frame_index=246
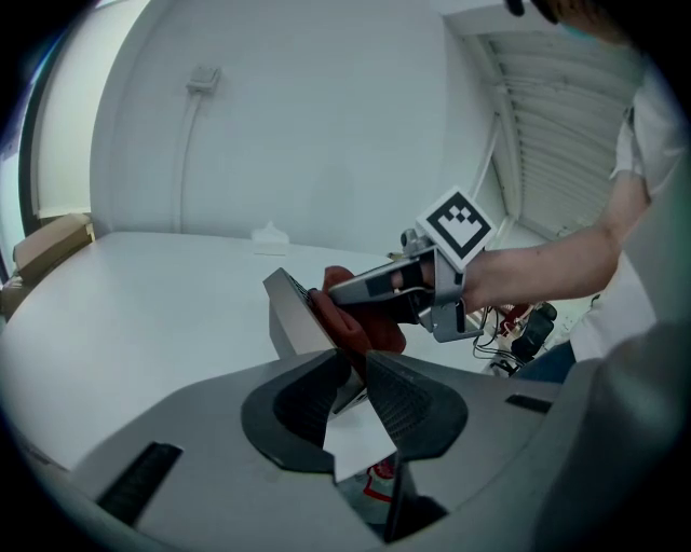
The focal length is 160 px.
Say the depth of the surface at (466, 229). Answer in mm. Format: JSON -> {"value_mm": 133}
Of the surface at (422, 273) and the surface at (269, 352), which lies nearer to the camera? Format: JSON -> {"value": "surface at (422, 273)"}
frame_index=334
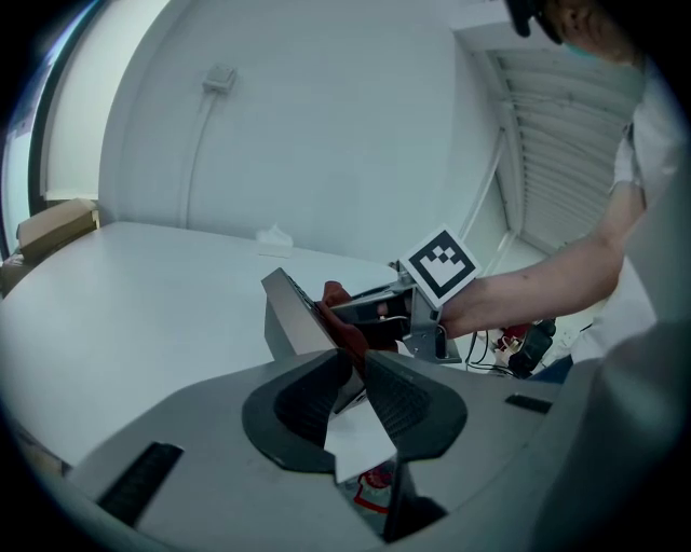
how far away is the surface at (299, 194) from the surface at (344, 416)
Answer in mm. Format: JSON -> {"value_mm": 651}
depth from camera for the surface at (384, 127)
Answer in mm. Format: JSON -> {"value_mm": 552}
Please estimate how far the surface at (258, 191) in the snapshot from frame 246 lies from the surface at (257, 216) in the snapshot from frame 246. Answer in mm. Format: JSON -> {"value_mm": 89}
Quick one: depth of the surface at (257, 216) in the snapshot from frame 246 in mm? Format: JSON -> {"value_mm": 528}
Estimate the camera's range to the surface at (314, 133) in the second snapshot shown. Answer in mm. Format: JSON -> {"value_mm": 464}
